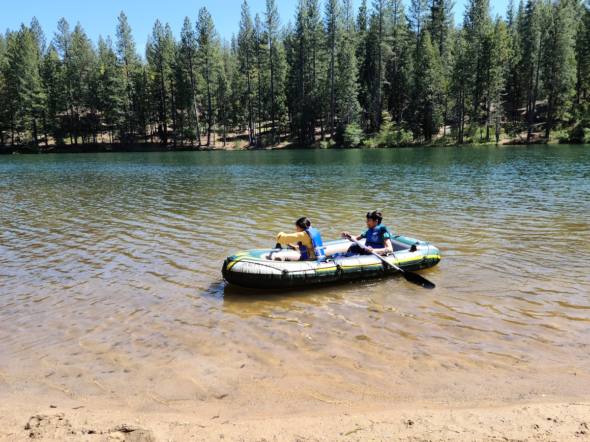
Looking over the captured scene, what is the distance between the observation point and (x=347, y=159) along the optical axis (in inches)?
1298

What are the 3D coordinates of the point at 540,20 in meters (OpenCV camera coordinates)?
(29.24, -23.96, 45.31)

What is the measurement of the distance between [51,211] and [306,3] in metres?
49.0

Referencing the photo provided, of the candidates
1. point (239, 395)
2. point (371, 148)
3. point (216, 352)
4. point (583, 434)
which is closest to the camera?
point (583, 434)

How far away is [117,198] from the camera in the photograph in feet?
53.1

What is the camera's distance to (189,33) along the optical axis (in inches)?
2175

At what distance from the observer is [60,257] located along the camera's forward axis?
328 inches

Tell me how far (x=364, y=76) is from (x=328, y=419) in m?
63.2

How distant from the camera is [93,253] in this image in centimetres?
865

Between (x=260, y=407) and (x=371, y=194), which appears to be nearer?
(x=260, y=407)

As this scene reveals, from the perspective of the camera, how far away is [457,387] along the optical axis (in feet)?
12.0

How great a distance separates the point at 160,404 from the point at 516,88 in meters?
61.9

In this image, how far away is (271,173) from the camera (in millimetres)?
24781

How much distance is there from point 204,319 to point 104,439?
8.32ft

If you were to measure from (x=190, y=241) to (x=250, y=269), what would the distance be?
367 centimetres

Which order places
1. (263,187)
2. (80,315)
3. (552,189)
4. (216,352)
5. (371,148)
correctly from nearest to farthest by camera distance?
1. (216,352)
2. (80,315)
3. (552,189)
4. (263,187)
5. (371,148)

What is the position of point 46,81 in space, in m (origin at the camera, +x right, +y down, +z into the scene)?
(-37.39, -21.01, 57.25)

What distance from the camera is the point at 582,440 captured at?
2.73 metres

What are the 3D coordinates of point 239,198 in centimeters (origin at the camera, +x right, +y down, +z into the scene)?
(-228, -91, 1551)

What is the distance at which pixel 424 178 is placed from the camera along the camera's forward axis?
20.1m

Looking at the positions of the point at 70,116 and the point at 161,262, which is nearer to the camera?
the point at 161,262

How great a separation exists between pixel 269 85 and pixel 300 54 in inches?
297

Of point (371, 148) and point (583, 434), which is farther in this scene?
point (371, 148)
